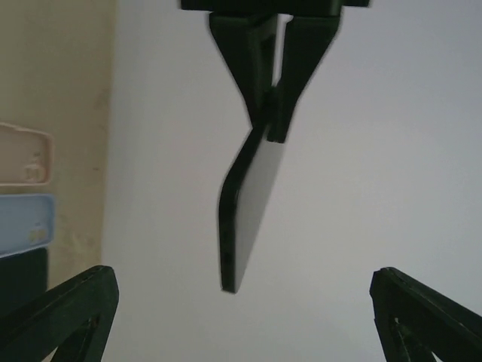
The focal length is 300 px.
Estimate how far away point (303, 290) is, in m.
0.563
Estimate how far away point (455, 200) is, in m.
0.541
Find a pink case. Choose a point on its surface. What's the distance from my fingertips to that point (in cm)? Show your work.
Where the fingertips would meet: at (243, 282), depth ≈ 9.6 cm
Pink case: at (25, 148), depth ≈ 39.5 cm
Ahead = object depth - fingertip depth = 39.5 - 9.6 = 29.9 cm
Right of the fingertips ≈ -29.2 cm
Down from the fingertips ≈ -7.4 cm
Straight-line distance = √(ahead² + right² + down²) = √(29.9² + (-29.2)² + (-7.4)²) = 42.4 cm
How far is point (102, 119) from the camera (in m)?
0.591
